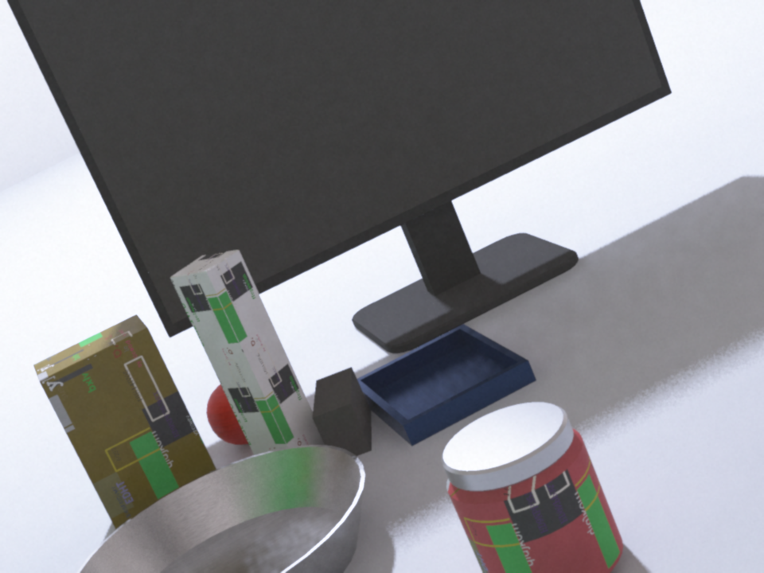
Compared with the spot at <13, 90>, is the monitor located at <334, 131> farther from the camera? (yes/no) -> no
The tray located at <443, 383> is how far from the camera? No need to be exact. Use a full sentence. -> The estimated depth of the tray located at <443, 383> from the camera is 124cm.
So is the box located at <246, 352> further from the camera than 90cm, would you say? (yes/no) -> yes
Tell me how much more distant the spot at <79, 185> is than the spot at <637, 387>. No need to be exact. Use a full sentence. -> From the viewpoint, the spot at <79, 185> is farther than the spot at <637, 387> by approximately 219cm.
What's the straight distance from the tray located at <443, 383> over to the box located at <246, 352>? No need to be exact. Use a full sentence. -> distance from the tray located at <443, 383> to the box located at <246, 352> is roughly 19cm
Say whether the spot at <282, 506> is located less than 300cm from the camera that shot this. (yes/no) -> yes
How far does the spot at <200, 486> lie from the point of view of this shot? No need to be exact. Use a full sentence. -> From where the picture was taken, the spot at <200, 486> is about 114cm away.
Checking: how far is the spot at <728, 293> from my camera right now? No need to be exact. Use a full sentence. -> The spot at <728, 293> appears at a camera distance of 118cm.
